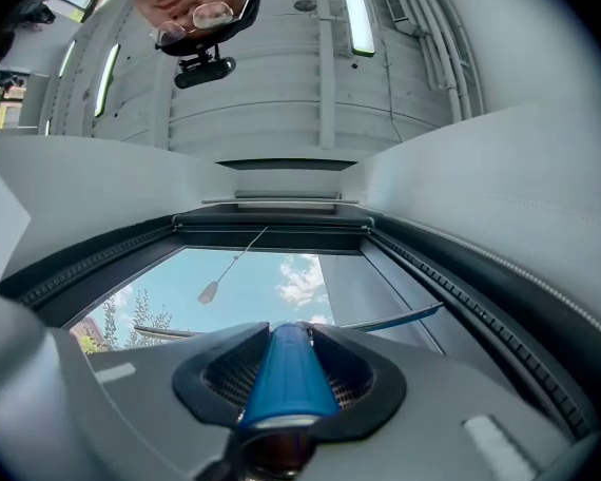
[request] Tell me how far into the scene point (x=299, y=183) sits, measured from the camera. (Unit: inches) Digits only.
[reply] 44.8
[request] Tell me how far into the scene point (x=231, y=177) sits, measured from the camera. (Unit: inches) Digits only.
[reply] 39.3
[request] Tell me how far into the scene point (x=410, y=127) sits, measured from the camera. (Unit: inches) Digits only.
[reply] 49.2
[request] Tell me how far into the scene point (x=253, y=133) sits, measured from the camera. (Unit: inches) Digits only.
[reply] 50.8
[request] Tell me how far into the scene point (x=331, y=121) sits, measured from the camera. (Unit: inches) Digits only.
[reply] 43.8
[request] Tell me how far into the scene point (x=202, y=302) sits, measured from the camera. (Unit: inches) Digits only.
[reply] 13.7
